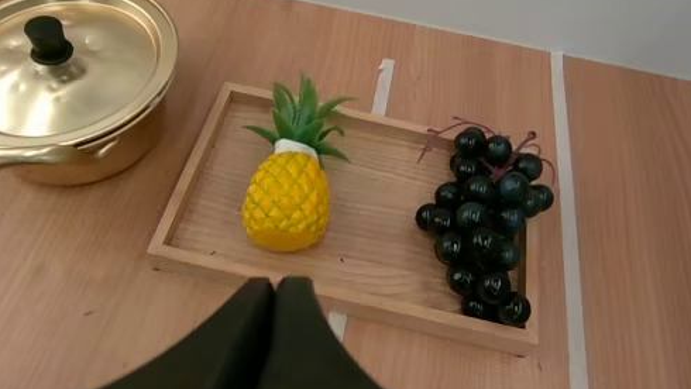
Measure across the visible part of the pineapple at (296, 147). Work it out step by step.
Real span ≈ 12.9 cm
Opposite edges: (289, 252), (301, 74)
Apparent span = √((301 - 289)² + (252 - 74)²) = 178 px
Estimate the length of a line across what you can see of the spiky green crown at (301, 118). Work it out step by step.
Real span ≈ 4.4 cm
Opposite edges: (297, 139), (310, 80)
Apparent span = √((310 - 297)² + (139 - 80)²) = 60 px
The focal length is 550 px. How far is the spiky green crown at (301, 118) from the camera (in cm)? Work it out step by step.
Distance from the camera = focal length · real span / apparent span = 550 · 4.4 / 60 = 40.3 cm
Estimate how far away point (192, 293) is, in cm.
37.3
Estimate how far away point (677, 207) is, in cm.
45.3
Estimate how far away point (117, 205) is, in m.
0.407
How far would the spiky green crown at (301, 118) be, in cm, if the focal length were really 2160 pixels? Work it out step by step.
Distance from the camera = focal length · real span / apparent span = 2160 · 4.4 / 60 = 158.4 cm
